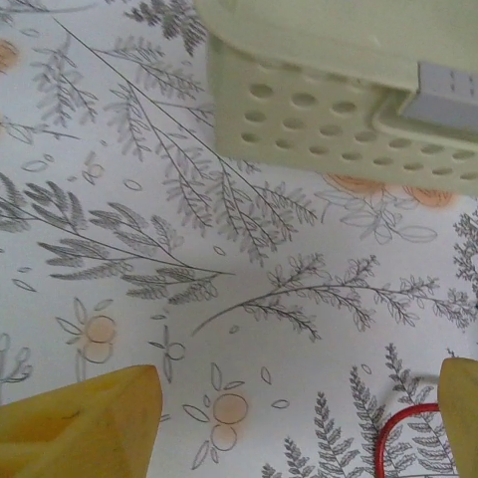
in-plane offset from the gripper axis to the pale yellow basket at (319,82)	right: 0.6 cm; up: 6.3 cm
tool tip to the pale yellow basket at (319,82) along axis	6.3 cm
